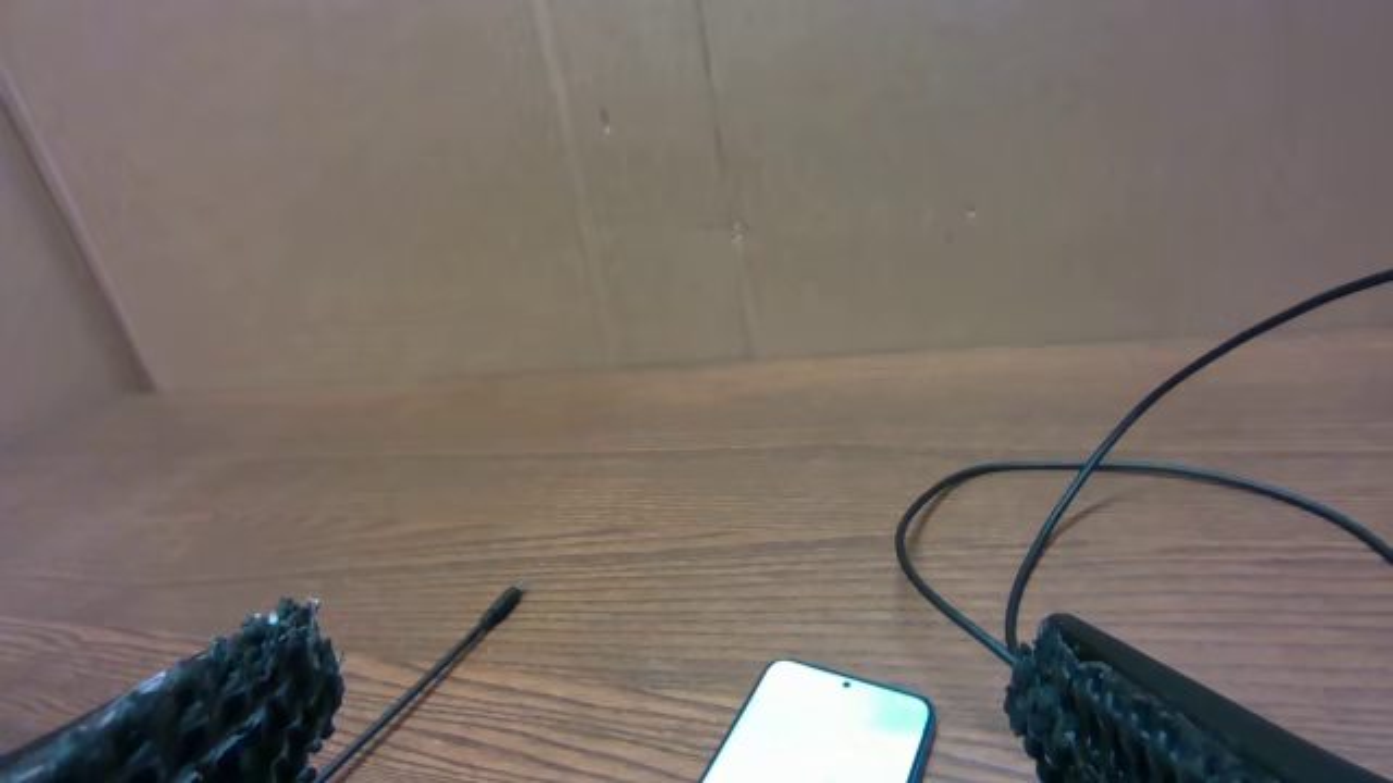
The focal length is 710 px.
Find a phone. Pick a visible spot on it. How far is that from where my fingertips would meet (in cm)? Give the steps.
Where the fingertips would meet: pixel (688, 648), depth ≈ 9.5 cm
Phone: pixel (830, 727), depth ≈ 27.8 cm
Ahead = object depth − fingertip depth = 27.8 − 9.5 = 18.3 cm
Right of the fingertips ≈ 5.6 cm
Down from the fingertips ≈ 9.9 cm
Straight-line distance = √(ahead² + right² + down²) = √(18.3² + 5.6² + 9.9²) = 21.5 cm
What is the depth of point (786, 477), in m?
0.460
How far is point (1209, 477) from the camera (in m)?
0.371
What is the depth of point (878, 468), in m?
0.446
